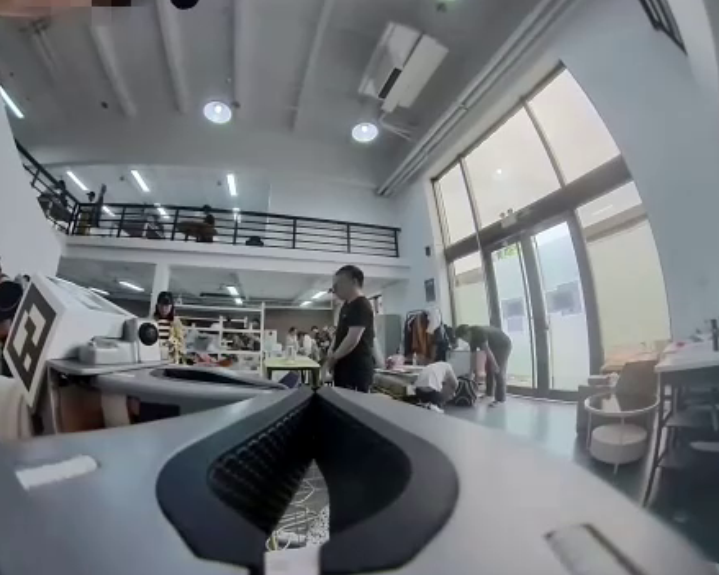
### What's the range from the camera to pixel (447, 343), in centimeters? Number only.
399.6

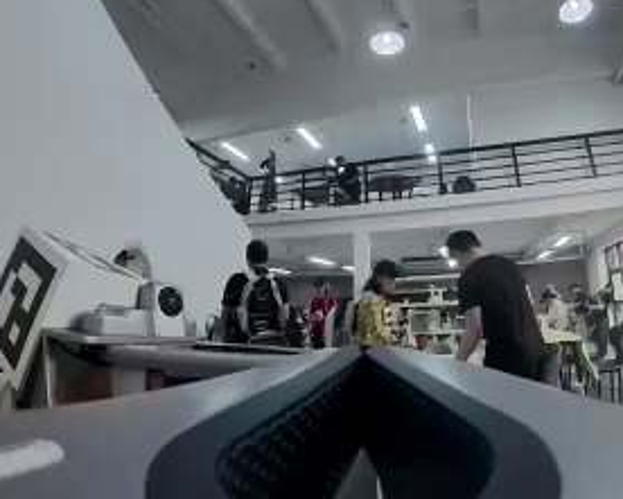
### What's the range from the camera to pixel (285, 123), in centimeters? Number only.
638.9

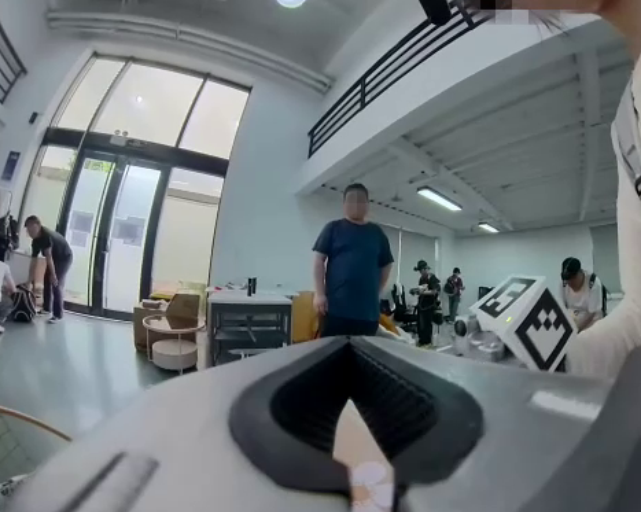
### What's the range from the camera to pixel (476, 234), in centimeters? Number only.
474.0

